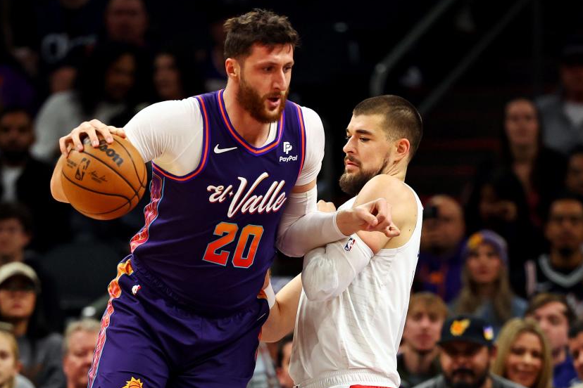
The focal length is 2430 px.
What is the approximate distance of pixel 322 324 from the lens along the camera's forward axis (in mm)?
10412

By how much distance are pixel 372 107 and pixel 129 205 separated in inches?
57.3

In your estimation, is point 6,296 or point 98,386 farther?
point 6,296

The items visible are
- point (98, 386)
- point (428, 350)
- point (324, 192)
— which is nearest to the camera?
point (98, 386)

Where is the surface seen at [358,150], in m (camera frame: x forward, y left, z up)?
(10.62, -0.29, 0.19)

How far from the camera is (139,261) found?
34.5 ft

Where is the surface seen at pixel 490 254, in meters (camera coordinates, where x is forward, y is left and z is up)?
(18.03, -1.47, -0.45)

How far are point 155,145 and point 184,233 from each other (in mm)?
475

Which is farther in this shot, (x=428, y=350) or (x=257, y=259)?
(x=428, y=350)

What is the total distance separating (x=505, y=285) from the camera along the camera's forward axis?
18.0m

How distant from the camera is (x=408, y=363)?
54.8 feet

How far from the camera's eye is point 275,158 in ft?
34.1

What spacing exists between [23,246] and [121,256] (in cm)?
99

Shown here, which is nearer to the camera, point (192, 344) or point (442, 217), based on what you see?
point (192, 344)

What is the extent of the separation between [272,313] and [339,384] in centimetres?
93

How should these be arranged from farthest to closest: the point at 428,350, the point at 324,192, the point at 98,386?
the point at 324,192 > the point at 428,350 > the point at 98,386

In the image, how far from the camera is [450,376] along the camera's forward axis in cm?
1499

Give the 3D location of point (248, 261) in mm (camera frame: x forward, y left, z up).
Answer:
(10453, 186, -289)

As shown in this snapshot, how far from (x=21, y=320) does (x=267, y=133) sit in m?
7.82

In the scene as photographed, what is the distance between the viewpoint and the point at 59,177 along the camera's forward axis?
9682 millimetres

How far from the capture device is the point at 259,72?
396 inches

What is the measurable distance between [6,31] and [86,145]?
14.6 meters

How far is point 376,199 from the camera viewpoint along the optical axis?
32.7 feet
